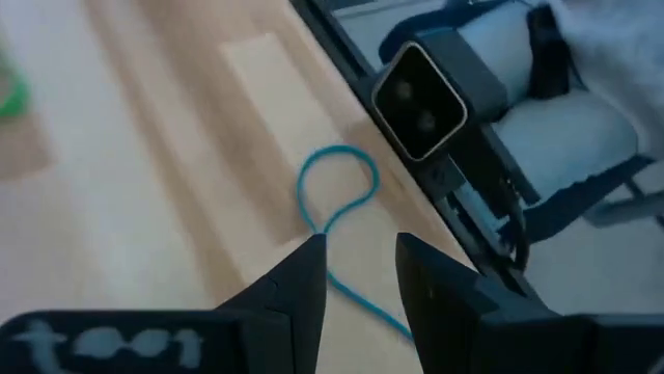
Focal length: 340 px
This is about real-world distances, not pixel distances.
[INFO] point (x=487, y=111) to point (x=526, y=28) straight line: 567 mm
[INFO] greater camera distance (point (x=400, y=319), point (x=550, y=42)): point (x=550, y=42)
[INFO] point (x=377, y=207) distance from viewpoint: 165 mm
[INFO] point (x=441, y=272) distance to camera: 77 mm
